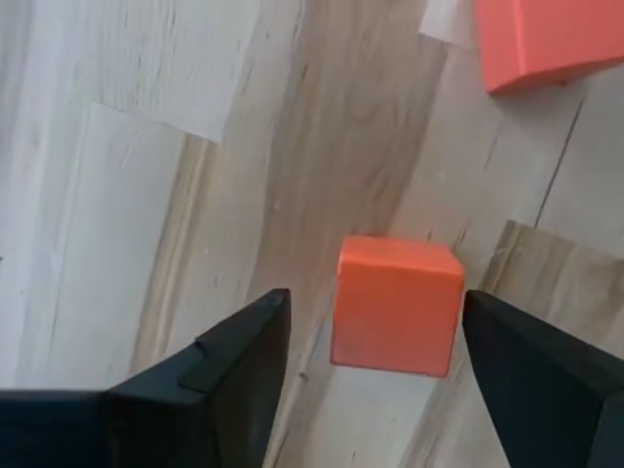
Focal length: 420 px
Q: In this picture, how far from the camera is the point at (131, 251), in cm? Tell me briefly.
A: The point at (131, 251) sits about 13.8 centimetres away.
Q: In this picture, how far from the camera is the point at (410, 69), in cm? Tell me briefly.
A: The point at (410, 69) sits about 11.7 centimetres away.
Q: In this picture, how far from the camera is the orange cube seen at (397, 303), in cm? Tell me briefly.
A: The orange cube seen at (397, 303) sits about 10.1 centimetres away.
